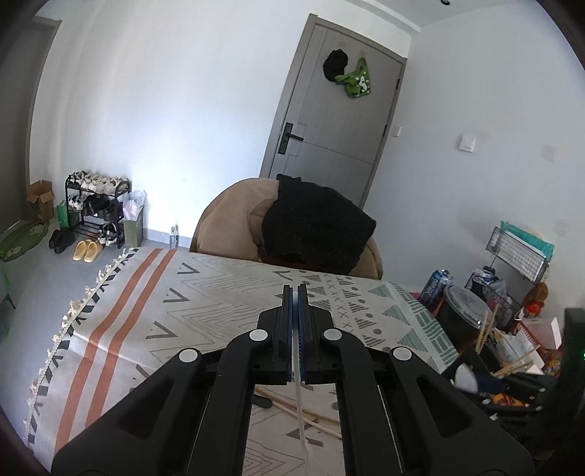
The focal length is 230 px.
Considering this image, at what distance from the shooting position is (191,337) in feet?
0.872

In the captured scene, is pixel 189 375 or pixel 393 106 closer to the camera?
pixel 189 375

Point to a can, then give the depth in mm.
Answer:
(435, 286), 470 mm

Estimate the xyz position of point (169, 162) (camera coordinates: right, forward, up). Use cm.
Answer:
(-90.3, 142.6, 52.8)

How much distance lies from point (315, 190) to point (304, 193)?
4.2 centimetres

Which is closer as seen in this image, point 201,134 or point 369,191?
point 201,134

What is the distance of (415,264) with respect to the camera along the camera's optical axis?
3.746 ft

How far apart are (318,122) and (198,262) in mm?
1407

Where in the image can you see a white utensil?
(301, 421)

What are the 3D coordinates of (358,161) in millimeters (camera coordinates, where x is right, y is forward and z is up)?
(519, 1657, 575)

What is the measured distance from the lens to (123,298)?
0.275m

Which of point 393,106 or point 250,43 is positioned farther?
point 393,106

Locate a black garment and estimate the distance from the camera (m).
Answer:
(293,227), 0.541 m

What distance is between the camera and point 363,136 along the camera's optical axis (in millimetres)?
1571

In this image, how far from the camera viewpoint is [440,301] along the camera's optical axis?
465mm

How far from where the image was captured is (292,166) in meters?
1.595

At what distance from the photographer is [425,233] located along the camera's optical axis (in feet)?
3.623

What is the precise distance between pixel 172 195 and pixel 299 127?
3.551ft

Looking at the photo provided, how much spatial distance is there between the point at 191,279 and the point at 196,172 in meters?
1.345

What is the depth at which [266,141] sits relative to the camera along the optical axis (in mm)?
1495
